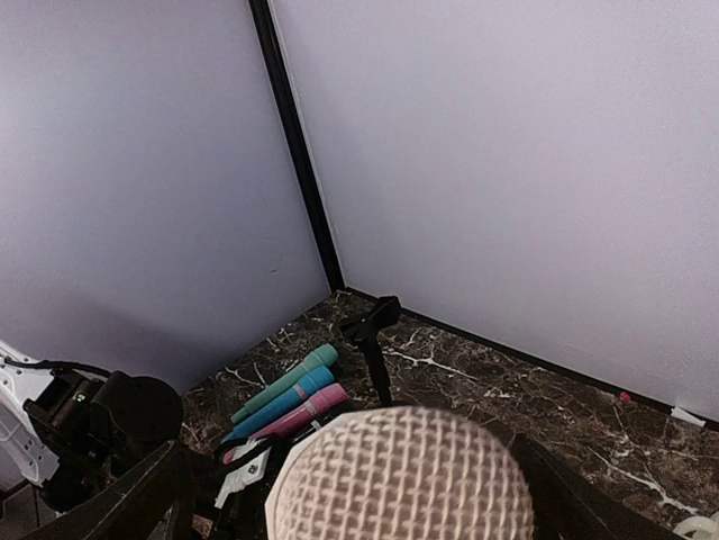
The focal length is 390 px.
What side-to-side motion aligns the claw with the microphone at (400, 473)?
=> Something like 1.0 centimetres to the right.
